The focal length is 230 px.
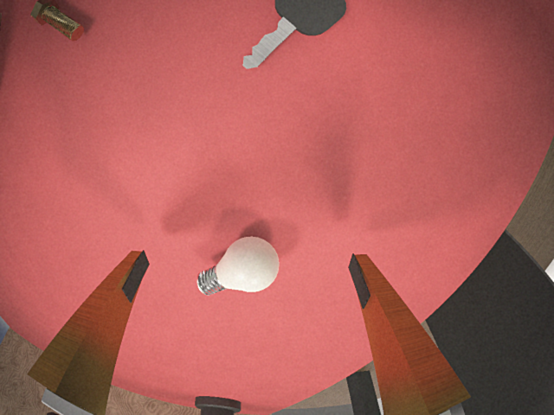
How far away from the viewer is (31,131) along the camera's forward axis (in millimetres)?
75

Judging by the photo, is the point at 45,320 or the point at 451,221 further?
the point at 45,320

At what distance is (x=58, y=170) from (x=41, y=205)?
4.0 centimetres

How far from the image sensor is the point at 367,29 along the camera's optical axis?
2.72 inches

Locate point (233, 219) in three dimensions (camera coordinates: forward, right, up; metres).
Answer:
(0.113, -0.021, -0.006)

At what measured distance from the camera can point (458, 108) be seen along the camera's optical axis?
0.280 feet

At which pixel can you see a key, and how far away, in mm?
[299,20], 65 mm

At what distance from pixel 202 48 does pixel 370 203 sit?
0.340 feet

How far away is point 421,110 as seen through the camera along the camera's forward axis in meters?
0.087

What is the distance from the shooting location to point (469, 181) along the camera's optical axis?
0.108 metres

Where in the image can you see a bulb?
(241, 268)

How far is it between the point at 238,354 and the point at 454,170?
233 mm

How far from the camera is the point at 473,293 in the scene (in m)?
0.747

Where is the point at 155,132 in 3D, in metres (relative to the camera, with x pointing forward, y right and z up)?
(0.088, -0.052, 0.032)

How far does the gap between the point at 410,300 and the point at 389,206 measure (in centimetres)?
11.0

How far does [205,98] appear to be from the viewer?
8.2 cm

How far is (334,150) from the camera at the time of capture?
9.7 cm

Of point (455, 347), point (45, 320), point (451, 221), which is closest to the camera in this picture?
point (451, 221)

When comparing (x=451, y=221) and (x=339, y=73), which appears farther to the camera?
(x=451, y=221)
